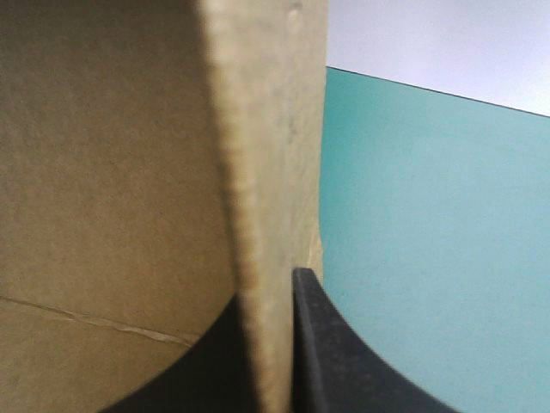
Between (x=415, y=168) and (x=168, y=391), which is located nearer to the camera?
(x=168, y=391)

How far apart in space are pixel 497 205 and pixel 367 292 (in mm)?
148

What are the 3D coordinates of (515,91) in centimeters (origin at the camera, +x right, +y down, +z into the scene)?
(25.3, -10.0, 45.0)

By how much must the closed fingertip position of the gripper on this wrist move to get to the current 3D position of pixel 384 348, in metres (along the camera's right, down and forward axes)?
(0.090, 0.102, 0.232)

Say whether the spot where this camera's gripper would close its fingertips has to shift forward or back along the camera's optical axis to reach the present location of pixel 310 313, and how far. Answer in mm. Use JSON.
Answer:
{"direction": "back", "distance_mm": 30}

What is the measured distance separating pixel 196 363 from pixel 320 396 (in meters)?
0.022

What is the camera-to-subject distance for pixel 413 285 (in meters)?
0.375

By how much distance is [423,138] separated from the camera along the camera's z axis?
1.458ft

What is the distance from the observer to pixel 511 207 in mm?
395

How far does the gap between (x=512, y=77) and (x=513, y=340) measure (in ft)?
0.900

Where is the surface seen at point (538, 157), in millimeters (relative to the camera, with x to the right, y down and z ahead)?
(255, -28, 414)

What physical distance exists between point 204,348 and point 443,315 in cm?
33.1

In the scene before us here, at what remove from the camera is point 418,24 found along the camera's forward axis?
1.677ft

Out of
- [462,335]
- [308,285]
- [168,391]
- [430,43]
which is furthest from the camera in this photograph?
[430,43]

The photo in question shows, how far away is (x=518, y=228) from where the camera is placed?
0.385 metres

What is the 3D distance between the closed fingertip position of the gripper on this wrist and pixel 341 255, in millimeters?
284

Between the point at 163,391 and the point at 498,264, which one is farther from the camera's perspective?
the point at 498,264

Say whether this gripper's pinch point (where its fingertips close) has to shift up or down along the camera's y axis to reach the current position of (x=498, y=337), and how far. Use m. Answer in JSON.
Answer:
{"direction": "down", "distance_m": 0.090}

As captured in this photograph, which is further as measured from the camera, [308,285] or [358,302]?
[358,302]

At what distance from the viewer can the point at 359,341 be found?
0.083 m

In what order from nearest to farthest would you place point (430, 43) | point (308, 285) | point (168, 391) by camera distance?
1. point (168, 391)
2. point (308, 285)
3. point (430, 43)

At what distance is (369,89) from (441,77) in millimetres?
77

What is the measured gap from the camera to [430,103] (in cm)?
46.3

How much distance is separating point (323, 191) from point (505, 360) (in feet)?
0.686

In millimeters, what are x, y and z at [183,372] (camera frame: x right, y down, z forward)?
(-15, 30, 70)

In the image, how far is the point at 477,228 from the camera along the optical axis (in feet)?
1.284

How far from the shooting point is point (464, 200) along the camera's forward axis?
406mm
